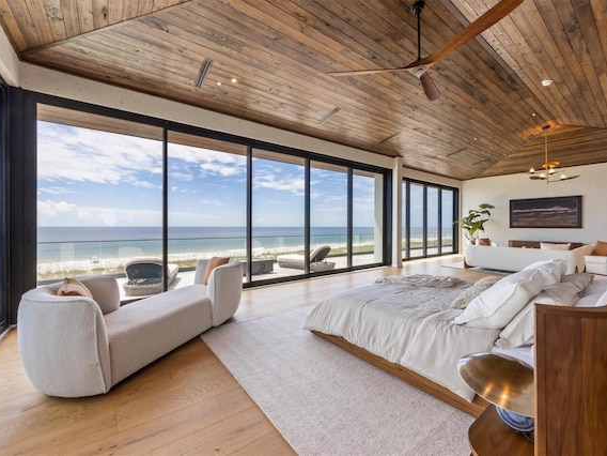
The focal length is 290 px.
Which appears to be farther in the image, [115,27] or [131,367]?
[115,27]

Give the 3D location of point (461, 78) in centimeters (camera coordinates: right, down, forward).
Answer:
(235, -222, 434)

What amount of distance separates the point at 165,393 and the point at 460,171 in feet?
33.5

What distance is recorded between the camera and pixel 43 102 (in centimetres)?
326

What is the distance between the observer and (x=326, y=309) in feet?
9.00

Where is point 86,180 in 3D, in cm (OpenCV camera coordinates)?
(-282, -62, 367)

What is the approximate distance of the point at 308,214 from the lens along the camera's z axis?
591 centimetres

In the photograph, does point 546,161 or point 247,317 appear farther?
point 546,161

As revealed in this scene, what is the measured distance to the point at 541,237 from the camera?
9.13 meters

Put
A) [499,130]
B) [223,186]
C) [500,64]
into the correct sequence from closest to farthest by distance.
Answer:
[500,64] → [223,186] → [499,130]

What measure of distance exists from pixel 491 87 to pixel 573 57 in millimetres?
1036

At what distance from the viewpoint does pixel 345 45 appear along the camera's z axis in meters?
3.41

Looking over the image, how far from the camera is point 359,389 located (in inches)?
79.7

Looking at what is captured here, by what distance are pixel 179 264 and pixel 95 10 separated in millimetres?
3367

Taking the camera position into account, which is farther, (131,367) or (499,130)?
(499,130)

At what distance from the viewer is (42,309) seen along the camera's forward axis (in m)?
1.77

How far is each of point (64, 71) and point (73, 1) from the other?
125cm

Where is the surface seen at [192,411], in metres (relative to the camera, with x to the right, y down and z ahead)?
(-0.69, 1.15, 1.78)

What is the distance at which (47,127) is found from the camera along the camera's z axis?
337cm

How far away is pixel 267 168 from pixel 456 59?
339 cm

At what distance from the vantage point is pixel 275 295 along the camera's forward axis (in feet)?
14.7

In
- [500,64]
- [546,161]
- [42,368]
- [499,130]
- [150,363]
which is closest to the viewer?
[42,368]

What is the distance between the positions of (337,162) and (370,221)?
6.77 feet
